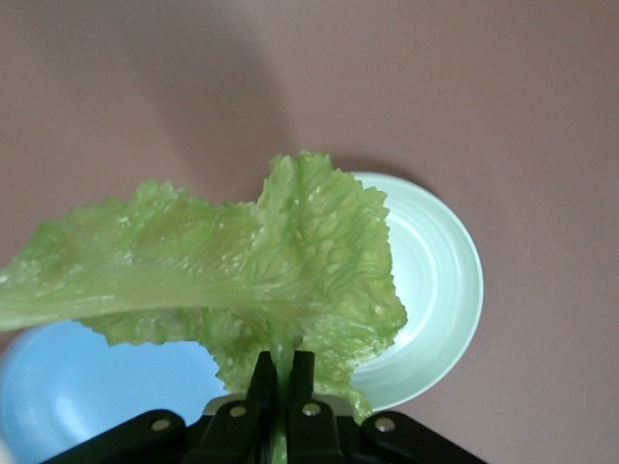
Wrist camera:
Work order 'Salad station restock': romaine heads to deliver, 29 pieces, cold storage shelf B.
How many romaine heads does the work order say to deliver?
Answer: The work order says to deliver 29 pieces.
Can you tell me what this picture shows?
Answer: A black gripper holds a green, frilly piece of lettuce above a pale mint plate and a blue dish on a brownish surface.
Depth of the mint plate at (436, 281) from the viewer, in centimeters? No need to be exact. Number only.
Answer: 35
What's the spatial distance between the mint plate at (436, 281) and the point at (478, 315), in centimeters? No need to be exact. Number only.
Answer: 4
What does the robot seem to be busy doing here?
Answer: It seems to be picking up or moving a piece of lettuce near some dishes.
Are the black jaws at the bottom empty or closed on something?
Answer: They are closed on something.
